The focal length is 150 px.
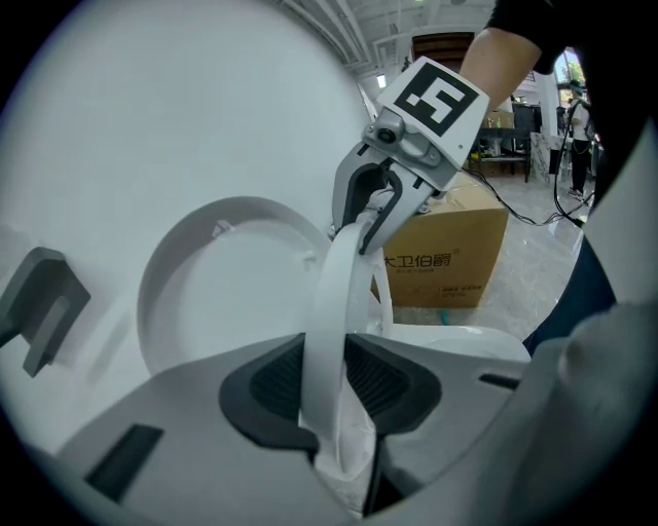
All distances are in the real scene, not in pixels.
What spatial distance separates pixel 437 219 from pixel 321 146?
0.712 meters

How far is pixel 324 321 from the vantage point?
0.087m

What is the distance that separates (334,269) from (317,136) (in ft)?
3.106

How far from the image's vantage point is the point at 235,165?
358 mm

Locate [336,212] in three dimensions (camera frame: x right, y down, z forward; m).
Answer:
(0.011, -0.055, 0.171)

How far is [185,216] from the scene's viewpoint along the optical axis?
0.404 ft

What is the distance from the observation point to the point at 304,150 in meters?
0.630

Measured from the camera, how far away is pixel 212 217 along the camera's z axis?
0.527 ft

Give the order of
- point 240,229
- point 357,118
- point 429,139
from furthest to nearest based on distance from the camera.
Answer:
point 357,118
point 240,229
point 429,139

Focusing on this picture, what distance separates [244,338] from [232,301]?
1.95 inches

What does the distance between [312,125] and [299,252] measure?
83.2 cm

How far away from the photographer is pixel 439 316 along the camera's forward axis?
2.613 ft

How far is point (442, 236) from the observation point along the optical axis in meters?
0.556

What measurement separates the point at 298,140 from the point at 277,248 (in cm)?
62.8

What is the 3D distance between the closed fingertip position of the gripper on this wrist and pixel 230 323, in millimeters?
139

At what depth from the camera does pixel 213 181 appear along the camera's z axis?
309mm

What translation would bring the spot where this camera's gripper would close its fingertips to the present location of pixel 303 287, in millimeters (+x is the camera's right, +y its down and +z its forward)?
(-51, -4, 177)

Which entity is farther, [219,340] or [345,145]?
[345,145]

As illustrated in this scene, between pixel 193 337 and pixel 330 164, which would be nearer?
pixel 193 337

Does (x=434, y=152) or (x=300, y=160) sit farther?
(x=300, y=160)

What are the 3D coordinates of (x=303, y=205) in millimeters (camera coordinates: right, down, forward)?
(-93, -222, 605)

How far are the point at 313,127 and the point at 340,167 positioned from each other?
838 mm

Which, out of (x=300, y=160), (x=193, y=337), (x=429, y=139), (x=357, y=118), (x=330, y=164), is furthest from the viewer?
(x=357, y=118)

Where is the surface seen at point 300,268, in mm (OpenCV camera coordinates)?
(-50, 15, 291)

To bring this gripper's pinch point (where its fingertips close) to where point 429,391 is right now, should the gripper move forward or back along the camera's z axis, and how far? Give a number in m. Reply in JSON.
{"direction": "back", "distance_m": 0.076}

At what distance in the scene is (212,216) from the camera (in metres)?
0.160

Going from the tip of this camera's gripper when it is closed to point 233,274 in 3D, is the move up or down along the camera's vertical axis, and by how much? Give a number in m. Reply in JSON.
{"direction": "up", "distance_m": 0.035}
